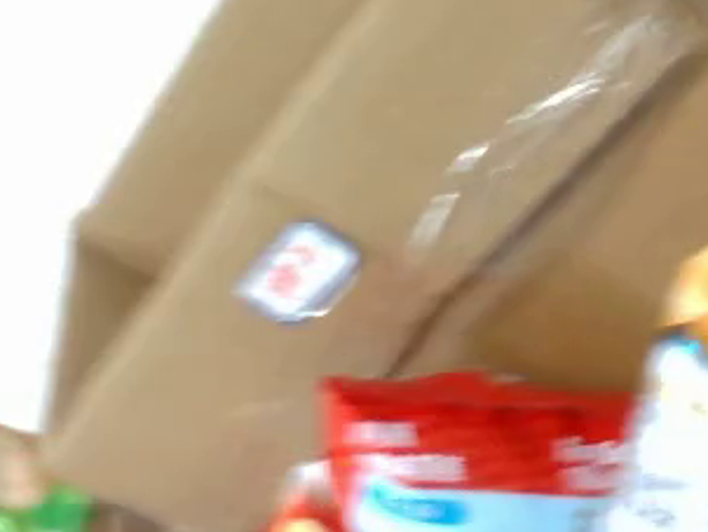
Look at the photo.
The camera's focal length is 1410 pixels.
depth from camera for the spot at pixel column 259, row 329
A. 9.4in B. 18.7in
B
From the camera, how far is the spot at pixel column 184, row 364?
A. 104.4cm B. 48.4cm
B
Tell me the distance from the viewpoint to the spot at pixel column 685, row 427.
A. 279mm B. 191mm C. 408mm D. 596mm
C
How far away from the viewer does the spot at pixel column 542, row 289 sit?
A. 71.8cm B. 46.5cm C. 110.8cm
B
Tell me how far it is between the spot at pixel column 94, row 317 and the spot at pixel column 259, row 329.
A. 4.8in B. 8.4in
A
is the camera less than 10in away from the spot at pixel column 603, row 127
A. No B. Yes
A
